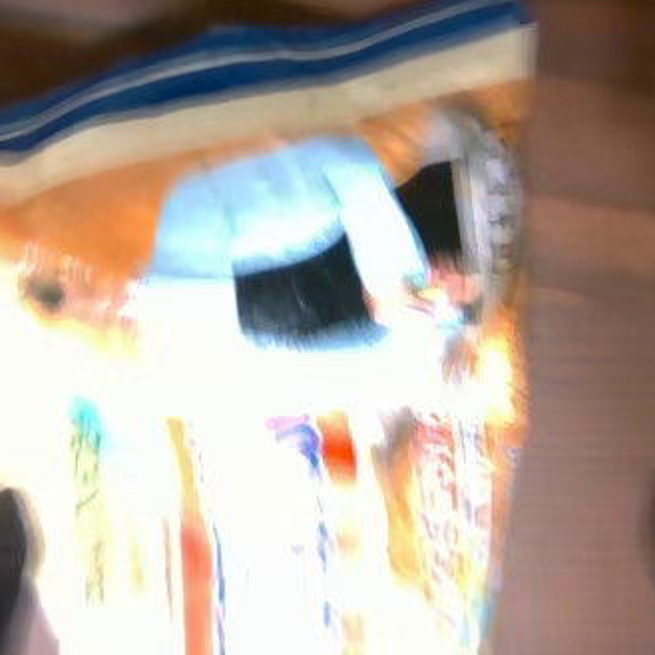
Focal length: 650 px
Q1. Teleop check — nudging the hand 60 mm forward, would it still be short of the snack bag near 176,267? Yes or no?
A1. no

Q2. left/right + up/down from the gripper's centerline to the snack bag near 176,267
Give it in millimetres. Number only. Positive means right and up.
A2. (-27, +26)

